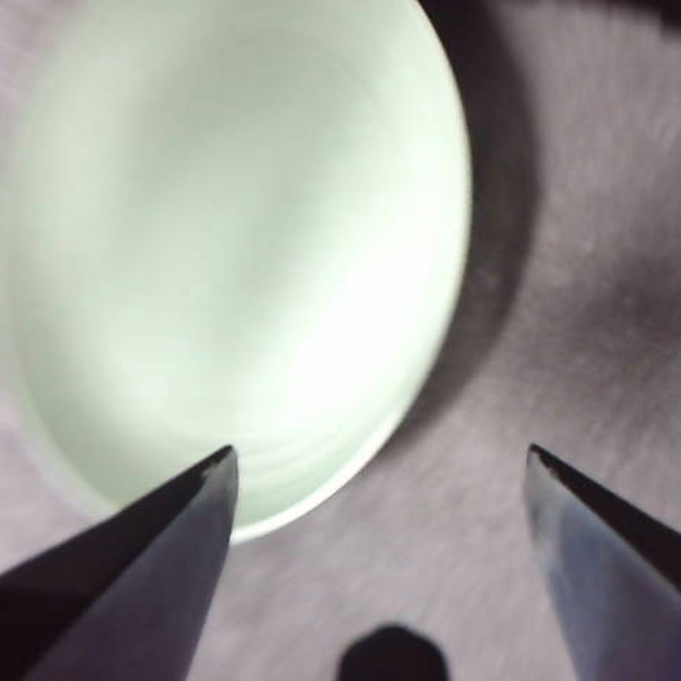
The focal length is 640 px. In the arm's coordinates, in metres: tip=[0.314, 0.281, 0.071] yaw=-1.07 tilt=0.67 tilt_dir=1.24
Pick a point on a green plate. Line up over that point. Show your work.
Green plate: pixel (234, 197)
Going straight down, the gripper lands at: (482, 446)
Offset right in the image ≈ -0.098 m
Offset up in the image ≈ 0.090 m
Image right, in the arm's axes = (cos(yaw), sin(yaw)) = (cos(-1.07), sin(-1.07)) = (0.480, -0.877)
Image up, in the arm's axes = (-sin(yaw), cos(yaw)) = (0.877, 0.480)
Move = offset right × image right + offset up × image up = -0.098 × (0.480, -0.877) + 0.090 × (0.877, 0.480) = (0.032, 0.129) m
Target = tip + move = (0.314, 0.281) + (0.032, 0.129) = (0.346, 0.410) m
Distance to move = √(0.032² + 0.129²) = 0.133 m
Lined up before the move (within 0.02 m)? 0.133 ≥ 0.02, so no
